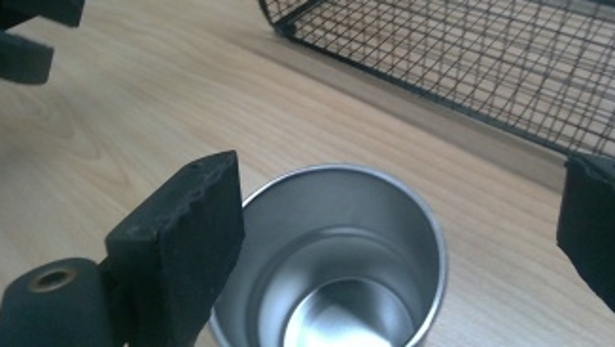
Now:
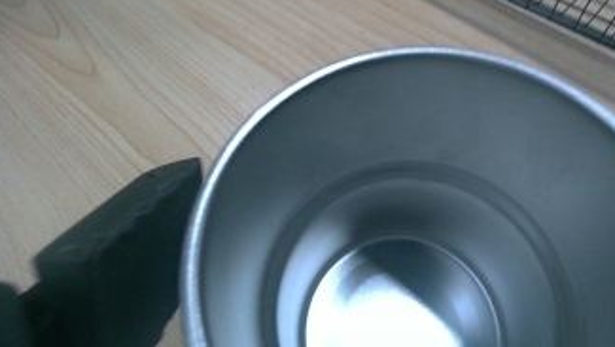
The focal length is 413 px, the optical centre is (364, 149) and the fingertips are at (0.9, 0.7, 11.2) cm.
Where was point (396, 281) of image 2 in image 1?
[343, 308]
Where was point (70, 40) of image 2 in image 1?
[108, 160]
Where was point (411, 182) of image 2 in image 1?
[341, 239]
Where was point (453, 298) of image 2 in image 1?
[381, 315]
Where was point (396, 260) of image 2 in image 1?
[342, 294]
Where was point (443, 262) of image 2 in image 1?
[372, 290]
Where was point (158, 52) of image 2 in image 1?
[172, 161]
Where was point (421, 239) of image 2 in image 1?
[356, 277]
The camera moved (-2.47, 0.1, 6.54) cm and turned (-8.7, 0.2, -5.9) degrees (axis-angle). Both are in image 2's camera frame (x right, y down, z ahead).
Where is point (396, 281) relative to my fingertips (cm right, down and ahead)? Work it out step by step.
In image 1: (343, 308)
Lens distortion: small
Without the rotation = (343, 308) rotated by (8.7, -0.2, 5.9) degrees = (330, 237)
Parallax in x = 330 − 396 = -66 px
Pixels from centre = 330 − 364 = -34 px
Depth = (focal length × move right − pixels from centre × move ahead) / parallax = (413 × (-2.47) − (-34) × 6.54) / (-66) = (-1020.11 − (-222.36)) / (-66) = -797.75 / (-66) = 12.1 cm
Right of the camera = (x − centre x) × depth / focal length = (396 − 364) × 12.1 / 413 = 0.9 cm
Down from the camera = (y − centre y) × depth / focal length = (281 − 149) × 12.1 / 413 = 3.9 cm
Offset = (right, down, depth) − fingertips = (0.9, 3.9, 12.1) − (0.9, 0.7, 11.2) = (0.0, 3.2, 0.9) cm
Between the fingers? no
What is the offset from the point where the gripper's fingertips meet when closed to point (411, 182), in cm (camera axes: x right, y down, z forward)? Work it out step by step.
In image 1: (341, 239)
Lens distortion: small
Without the rotation = (341, 239) rotated by (8.7, -0.2, 5.9) degrees = (334, 172)
Parallax in x = 334 − 411 = -77 px
Pixels from centre = 334 − 364 = -30 px
Depth = (focal length × move right − pixels from centre × move ahead) / parallax = (413 × (-2.47) − (-30) × 6.54) / (-77) = (-1020.11 − (-196.2)) / (-77) = -823.91 / (-77) = 10.7 cm
Right of the camera = (x − centre x) × depth / focal length = (411 − 364) × 10.7 / 413 = 1.2 cm
Down from the camera = (y − centre y) × depth / focal length = (182 − 149) × 10.7 / 413 = 0.9 cm
Offset = (right, down, depth) − fingertips = (1.2, 0.9, 10.7) − (0.9, 0.7, 11.2) = (0.3, 0.2, -0.5) cm
Between the fingers? yes
